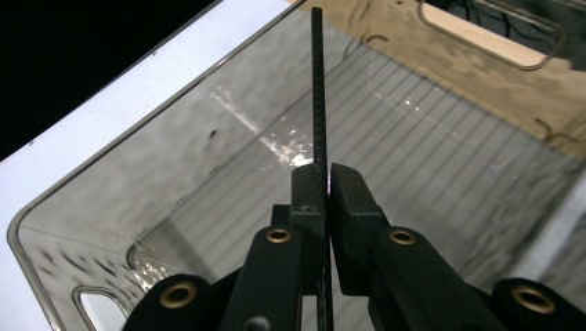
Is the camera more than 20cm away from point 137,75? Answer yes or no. Yes.
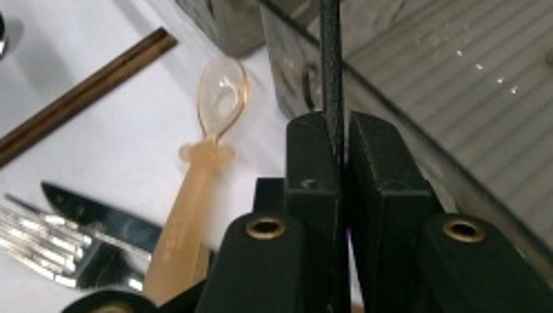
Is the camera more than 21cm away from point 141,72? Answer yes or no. Yes.
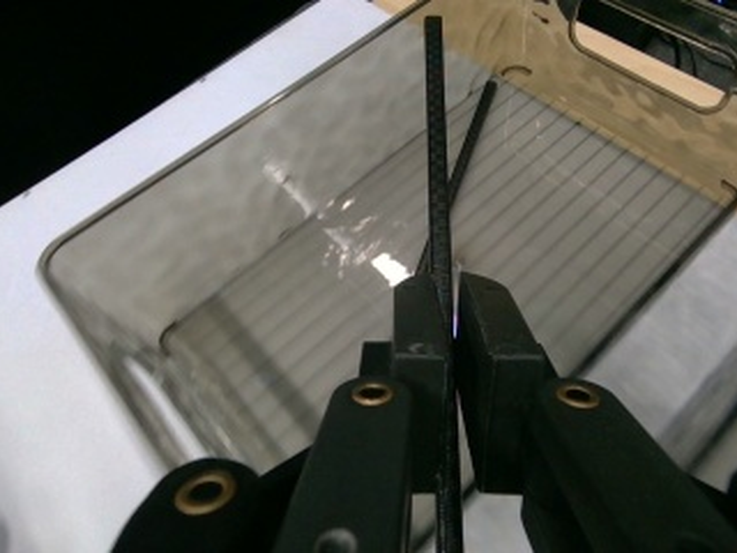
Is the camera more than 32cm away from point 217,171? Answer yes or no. No.
